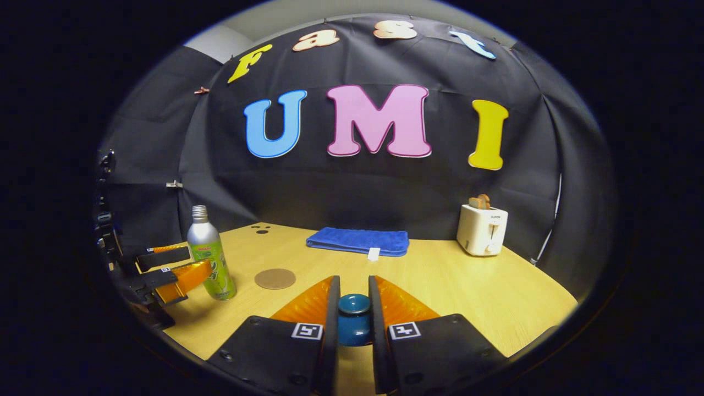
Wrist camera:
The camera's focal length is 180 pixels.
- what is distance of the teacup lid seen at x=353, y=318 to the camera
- The distance from the camera to the teacup lid seen at x=353, y=318 is 8.8 centimeters.
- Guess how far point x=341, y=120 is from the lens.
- The camera's distance to point x=341, y=120 comes out to 59.6 centimeters.
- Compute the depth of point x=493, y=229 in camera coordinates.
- The camera's distance to point x=493, y=229 comes out to 41.8 centimeters.
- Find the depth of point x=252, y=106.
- Point x=252, y=106 sits 61.7 centimeters from the camera.
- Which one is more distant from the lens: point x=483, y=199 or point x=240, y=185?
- In terms of distance to the camera, between point x=483, y=199 and point x=240, y=185 the larger belongs to point x=240, y=185.
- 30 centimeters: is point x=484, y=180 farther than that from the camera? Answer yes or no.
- yes
